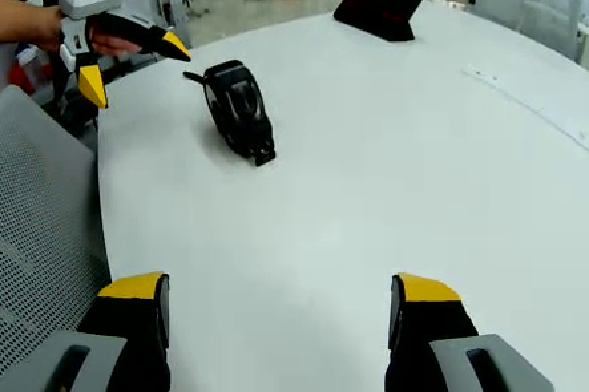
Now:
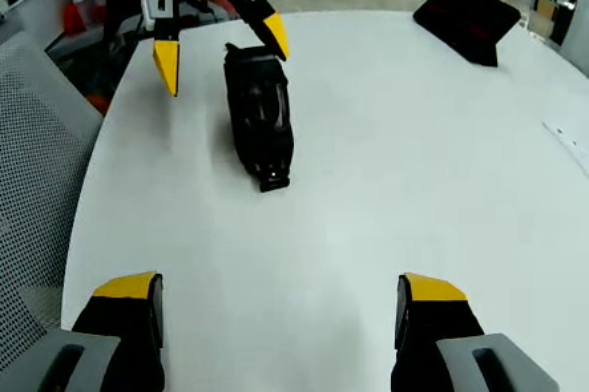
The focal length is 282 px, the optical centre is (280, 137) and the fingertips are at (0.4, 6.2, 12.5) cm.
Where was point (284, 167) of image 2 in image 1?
[269, 144]
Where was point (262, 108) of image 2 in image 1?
[247, 101]
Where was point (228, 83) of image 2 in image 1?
[210, 92]
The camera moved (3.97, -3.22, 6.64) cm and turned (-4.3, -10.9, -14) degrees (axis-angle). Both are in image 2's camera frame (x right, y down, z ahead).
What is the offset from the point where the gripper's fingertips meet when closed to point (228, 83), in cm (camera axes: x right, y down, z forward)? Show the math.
Match in image 1: (210, 92)
Lens distortion: small
With the camera's turn undone = (210, 92) rotated by (4.3, 10.9, 14) degrees = (279, 62)
Parallax in x = 279 - 228 = 51 px
Pixels from centre = 279 - 280 = -1 px
Depth = (focal length * move right - pixels from centre * move ahead) / parallax = (282 * 3.97 - (-1) * 6.64) / 51 = (1119.54 - (-6.64)) / 51 = 1126.18 / 51 = 22.1 cm
Right of the camera ≈ -4.2 cm
Down from the camera ≈ -4.4 cm
Offset = (right, down, depth) - fingertips = (-4.2, -4.4, 22.1) - (0.4, 6.2, 12.5) = (-4.6, -10.6, 9.6) cm
Between the fingers? no
